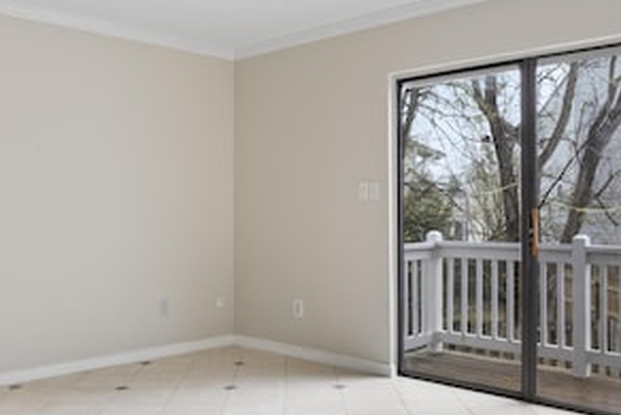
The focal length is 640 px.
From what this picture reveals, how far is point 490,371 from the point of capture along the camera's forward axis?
468 centimetres

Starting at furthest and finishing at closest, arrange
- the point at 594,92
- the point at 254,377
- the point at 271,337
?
the point at 271,337 > the point at 254,377 > the point at 594,92

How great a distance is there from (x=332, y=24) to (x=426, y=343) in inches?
104

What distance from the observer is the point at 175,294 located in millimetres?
5310

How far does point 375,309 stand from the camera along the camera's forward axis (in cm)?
473

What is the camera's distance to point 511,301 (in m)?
4.80

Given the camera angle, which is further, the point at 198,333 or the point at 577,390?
the point at 198,333

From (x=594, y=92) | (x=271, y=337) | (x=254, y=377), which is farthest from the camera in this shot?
(x=271, y=337)

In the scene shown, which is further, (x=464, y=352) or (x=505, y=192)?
(x=464, y=352)

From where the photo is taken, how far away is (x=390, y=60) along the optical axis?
4.66 meters

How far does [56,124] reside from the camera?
4631 millimetres

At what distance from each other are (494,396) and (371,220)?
1472 mm

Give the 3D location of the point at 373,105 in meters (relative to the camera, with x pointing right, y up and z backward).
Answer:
(0.46, 0.75, -4.75)

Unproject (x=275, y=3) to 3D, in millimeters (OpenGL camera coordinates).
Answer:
(-245, 1419, -4506)

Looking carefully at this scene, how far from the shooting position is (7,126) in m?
4.39

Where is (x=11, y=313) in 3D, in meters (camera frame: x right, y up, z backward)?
(-2.06, -0.73, -4.41)

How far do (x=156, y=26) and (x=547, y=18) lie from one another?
2866 millimetres

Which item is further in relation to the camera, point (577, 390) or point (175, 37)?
point (175, 37)

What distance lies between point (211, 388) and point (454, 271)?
6.92 ft

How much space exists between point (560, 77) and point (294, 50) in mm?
2162

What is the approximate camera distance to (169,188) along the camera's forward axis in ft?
17.3

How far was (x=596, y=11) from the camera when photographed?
12.2 feet

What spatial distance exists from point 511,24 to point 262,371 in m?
2.94
